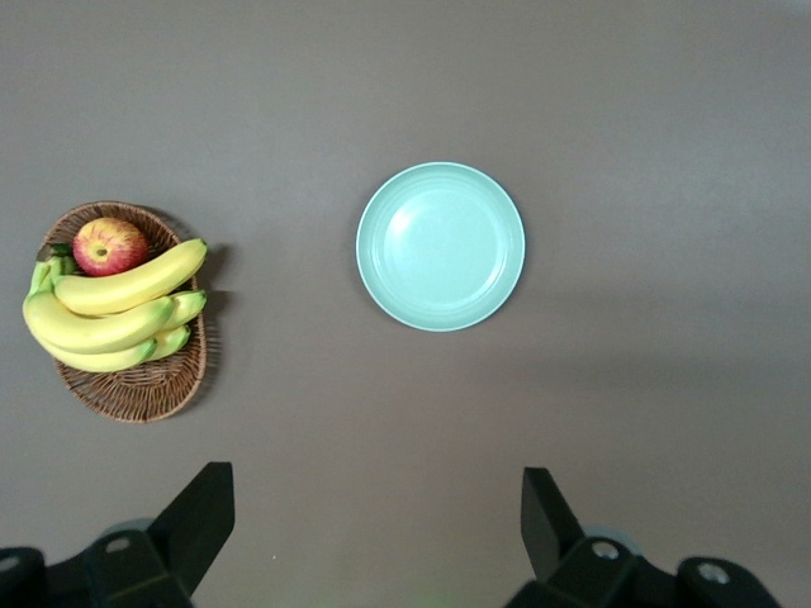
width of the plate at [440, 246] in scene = 0.198 meters
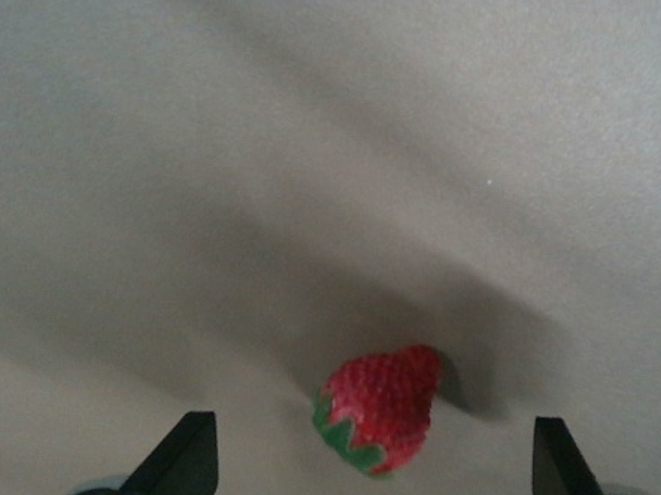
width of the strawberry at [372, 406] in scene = 0.030 meters
